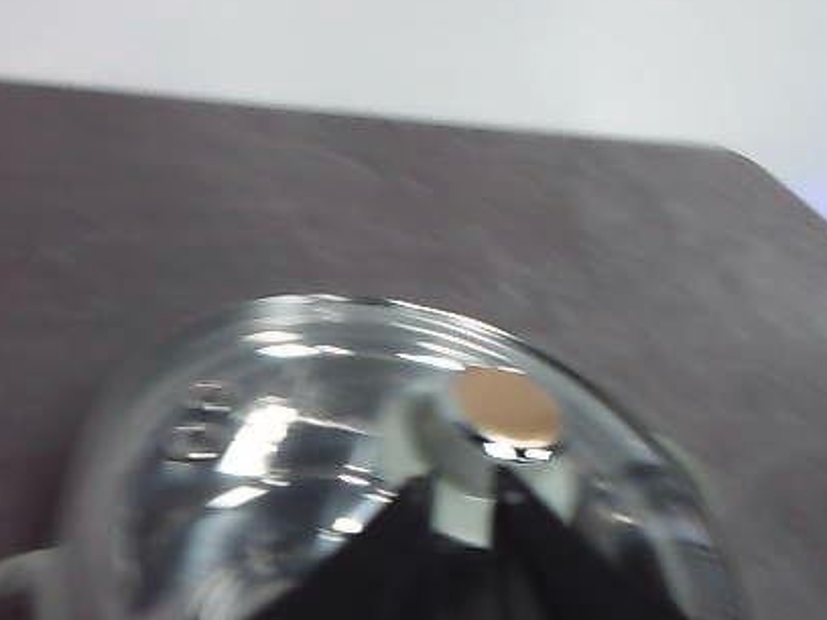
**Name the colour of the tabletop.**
The tabletop is a dark greyish brown.

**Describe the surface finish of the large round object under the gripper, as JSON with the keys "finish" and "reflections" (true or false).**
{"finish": "shiny", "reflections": true}

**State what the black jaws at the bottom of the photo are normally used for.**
They are normally used for gripping and holding objects.

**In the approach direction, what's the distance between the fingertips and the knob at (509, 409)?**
13.9 centimeters

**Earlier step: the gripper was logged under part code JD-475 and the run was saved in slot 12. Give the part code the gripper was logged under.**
The gripper was logged under part code JD-475.

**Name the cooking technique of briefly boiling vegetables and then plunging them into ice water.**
Blanching

